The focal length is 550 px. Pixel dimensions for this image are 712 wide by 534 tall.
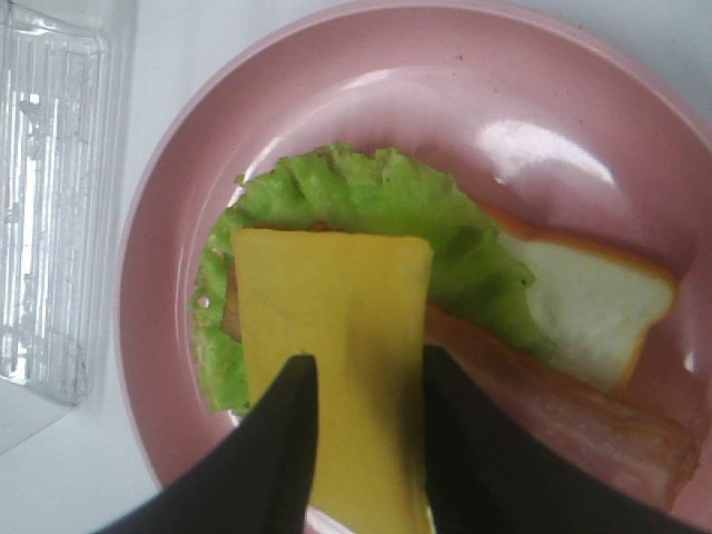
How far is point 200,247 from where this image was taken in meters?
0.21

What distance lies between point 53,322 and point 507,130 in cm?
22.4

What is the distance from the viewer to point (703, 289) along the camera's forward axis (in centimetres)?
14.6

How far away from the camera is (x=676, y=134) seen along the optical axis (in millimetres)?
133

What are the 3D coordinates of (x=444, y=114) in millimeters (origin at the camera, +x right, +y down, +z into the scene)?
(28, -41, 175)

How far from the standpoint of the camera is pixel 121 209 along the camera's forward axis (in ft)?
0.80

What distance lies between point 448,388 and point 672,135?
8.7 cm

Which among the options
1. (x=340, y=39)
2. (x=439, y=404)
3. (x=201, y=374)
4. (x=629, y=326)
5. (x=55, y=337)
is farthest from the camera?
(x=55, y=337)

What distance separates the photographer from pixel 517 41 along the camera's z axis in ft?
0.49

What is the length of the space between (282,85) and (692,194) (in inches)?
4.88

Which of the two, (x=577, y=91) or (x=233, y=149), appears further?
(x=233, y=149)

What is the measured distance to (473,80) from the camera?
167mm

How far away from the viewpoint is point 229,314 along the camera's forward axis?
0.19 meters

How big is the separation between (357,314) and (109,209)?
0.17 metres

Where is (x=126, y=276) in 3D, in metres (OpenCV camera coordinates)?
(-0.083, 0.011, 0.202)

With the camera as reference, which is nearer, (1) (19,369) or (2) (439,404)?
(2) (439,404)

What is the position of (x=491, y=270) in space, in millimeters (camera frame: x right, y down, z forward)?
(37, 7, 152)

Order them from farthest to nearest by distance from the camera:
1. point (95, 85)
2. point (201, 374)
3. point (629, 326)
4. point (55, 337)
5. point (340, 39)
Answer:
point (55, 337), point (95, 85), point (201, 374), point (340, 39), point (629, 326)

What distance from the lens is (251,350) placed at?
16.9 centimetres

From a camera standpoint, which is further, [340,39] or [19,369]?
[19,369]

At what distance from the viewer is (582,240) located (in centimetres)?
15.6

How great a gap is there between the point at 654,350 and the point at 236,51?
173 mm

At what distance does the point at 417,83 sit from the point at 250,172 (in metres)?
0.07
